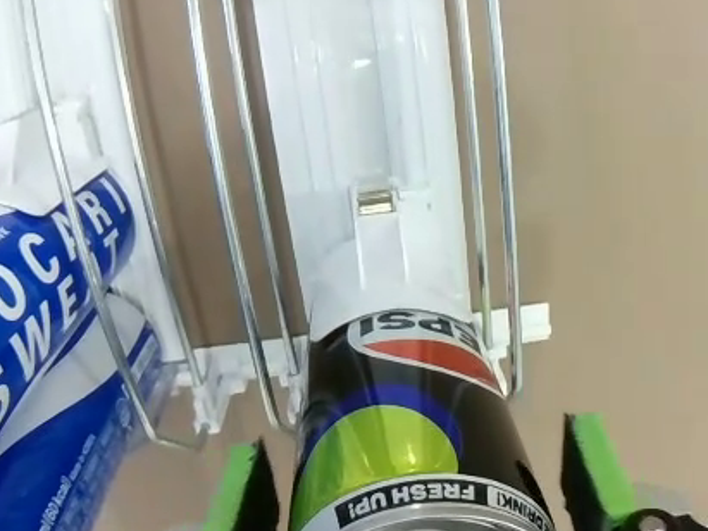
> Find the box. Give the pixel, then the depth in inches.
I can't see the box here.
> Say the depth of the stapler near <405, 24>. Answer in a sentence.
There isn't a stapler in this view.
> From the camera's point of view, which is nearer: the glossy black Pepsi can near <407, 421> or the spot at <484, 126>? Answer in a sentence.
Between the glossy black Pepsi can near <407, 421> and the spot at <484, 126>, the one that comes first in depth is the glossy black Pepsi can near <407, 421>.
> Work out which of the spot at <211, 452> and the spot at <305, 492> is closer to the camera. Answer in a sentence.
When the spot at <211, 452> and the spot at <305, 492> are compared by distance to the camera, the closer is the spot at <305, 492>.
